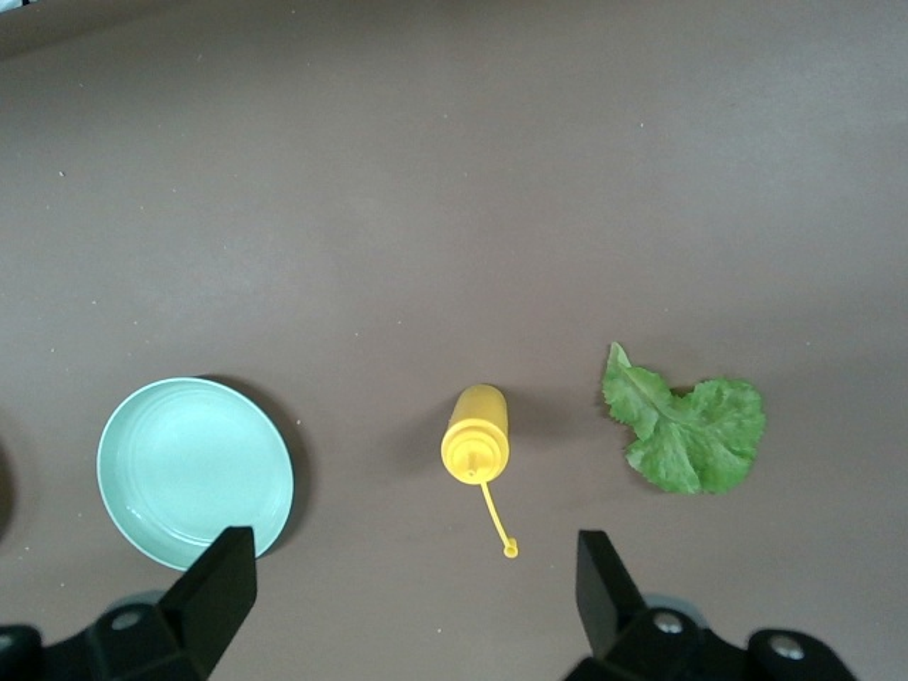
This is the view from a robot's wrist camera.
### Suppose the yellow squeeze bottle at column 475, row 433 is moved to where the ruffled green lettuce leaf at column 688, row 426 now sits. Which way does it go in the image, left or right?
Right.

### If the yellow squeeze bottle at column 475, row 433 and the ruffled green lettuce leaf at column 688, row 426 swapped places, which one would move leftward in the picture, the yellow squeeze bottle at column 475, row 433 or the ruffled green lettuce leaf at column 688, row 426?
The ruffled green lettuce leaf.

